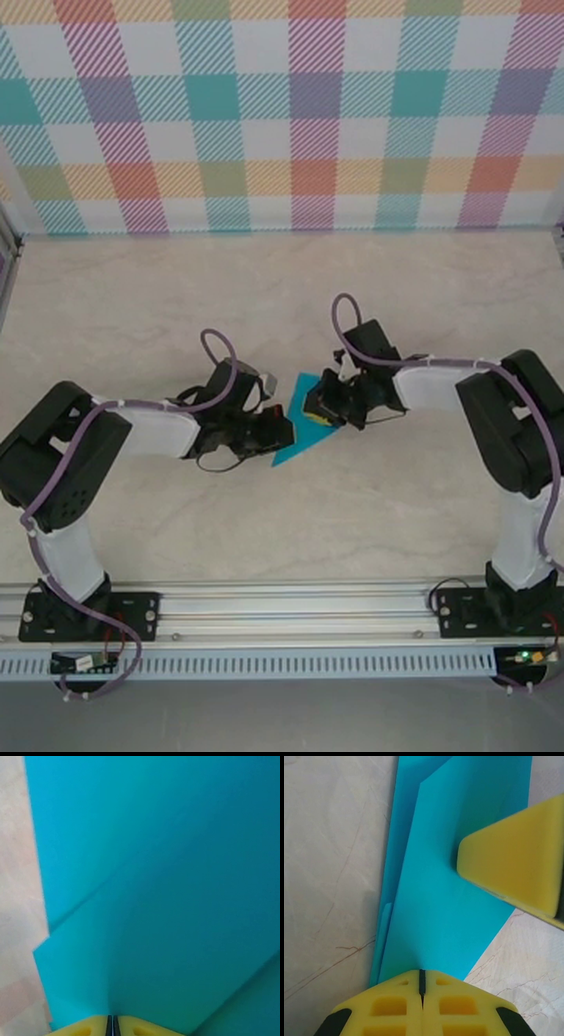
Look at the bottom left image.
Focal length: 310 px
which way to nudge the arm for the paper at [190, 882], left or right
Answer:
Right
